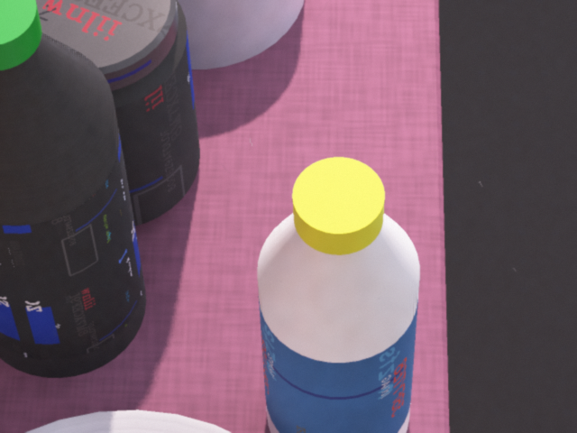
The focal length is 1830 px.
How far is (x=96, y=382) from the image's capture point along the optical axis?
73.3 cm

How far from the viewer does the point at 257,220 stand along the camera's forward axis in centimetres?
77.4

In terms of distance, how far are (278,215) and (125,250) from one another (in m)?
0.099

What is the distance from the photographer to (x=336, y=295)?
0.610 m

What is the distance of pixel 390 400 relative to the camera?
0.671 meters

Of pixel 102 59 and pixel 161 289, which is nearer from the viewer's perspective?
pixel 102 59

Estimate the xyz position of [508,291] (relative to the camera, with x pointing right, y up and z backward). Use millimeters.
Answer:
(211, -72, -1758)

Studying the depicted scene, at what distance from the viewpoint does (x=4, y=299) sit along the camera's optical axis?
68.8cm

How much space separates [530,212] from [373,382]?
3.867ft

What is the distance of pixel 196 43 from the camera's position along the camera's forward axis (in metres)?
0.804

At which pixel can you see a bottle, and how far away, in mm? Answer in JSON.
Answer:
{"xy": [338, 308], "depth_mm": 613}

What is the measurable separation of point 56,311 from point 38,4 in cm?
11.8

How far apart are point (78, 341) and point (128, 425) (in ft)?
0.131

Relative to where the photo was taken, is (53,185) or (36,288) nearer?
(53,185)

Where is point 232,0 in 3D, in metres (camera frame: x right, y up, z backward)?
(-0.024, 0.093, -0.785)

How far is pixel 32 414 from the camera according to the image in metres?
0.726

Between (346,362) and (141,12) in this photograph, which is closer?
(346,362)

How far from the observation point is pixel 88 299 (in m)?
0.694
